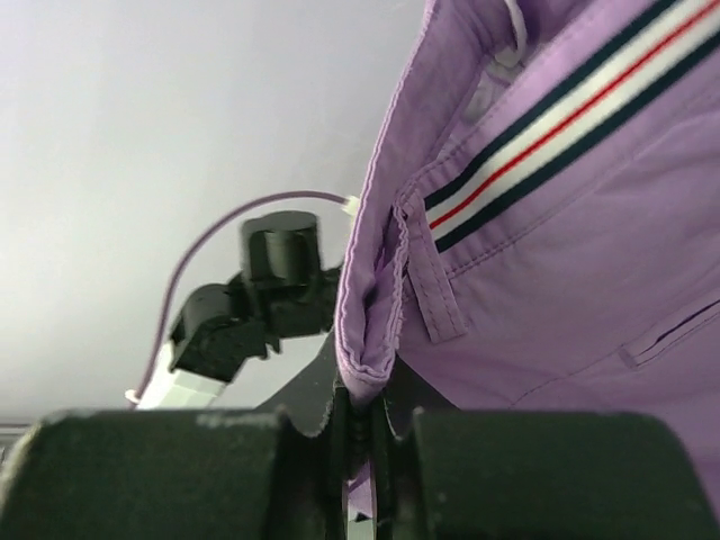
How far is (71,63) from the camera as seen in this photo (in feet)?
1.59

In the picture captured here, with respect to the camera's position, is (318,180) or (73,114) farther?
(318,180)

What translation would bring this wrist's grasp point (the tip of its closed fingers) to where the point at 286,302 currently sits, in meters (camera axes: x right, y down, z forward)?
(-0.068, 0.005, 0.244)

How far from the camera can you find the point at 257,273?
374 mm

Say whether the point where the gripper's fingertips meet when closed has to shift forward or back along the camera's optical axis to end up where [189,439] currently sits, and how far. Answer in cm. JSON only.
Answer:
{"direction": "back", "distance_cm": 11.6}

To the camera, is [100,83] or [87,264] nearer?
[100,83]

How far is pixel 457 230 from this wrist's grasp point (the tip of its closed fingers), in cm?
6.6

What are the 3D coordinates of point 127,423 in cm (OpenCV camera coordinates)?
(-1.8, 1.2, 3.4)

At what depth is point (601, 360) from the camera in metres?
0.20

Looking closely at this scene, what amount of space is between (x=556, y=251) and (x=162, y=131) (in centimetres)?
52.5

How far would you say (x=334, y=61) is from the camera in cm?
56.7

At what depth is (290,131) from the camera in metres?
0.60

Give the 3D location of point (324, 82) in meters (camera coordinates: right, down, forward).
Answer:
(-0.053, -0.253, 0.578)

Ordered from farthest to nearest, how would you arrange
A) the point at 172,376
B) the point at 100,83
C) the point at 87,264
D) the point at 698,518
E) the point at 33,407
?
1. the point at 33,407
2. the point at 87,264
3. the point at 100,83
4. the point at 172,376
5. the point at 698,518

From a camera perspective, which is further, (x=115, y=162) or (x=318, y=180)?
(x=318, y=180)

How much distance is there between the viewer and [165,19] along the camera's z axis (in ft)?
1.60

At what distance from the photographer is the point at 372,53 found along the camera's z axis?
22.66 inches

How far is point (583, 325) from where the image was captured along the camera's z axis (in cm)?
19.2

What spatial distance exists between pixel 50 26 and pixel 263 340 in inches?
16.13

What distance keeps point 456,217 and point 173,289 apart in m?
0.60

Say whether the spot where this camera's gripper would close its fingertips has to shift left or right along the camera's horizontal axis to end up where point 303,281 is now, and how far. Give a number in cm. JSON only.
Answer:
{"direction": "left", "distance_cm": 5.2}

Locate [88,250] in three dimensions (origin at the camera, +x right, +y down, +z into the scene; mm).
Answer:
(-385, -34, 608)

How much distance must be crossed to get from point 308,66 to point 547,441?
604mm

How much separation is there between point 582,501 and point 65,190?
0.67 m

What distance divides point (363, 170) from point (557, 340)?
1.690 ft

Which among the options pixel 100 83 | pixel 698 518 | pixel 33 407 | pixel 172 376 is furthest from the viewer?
pixel 33 407

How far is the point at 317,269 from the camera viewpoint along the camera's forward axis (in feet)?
1.28
